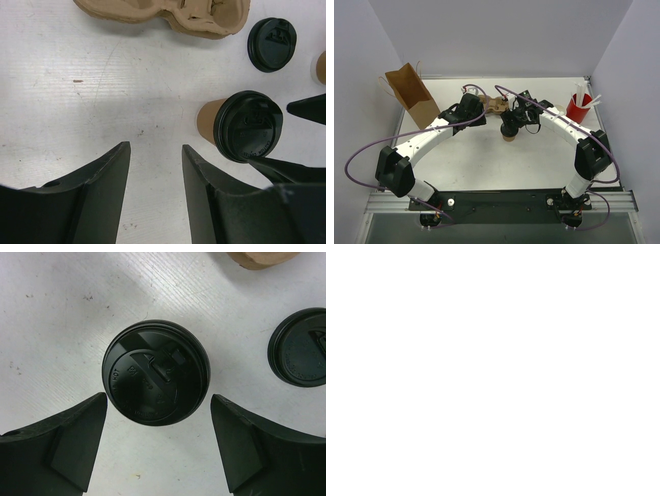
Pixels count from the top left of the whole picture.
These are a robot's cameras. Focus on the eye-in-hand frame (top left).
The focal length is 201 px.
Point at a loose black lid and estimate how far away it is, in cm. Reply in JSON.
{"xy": [271, 43], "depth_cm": 32.8}
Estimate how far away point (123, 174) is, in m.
0.131
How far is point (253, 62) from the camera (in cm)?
33.6
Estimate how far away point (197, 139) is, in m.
0.329
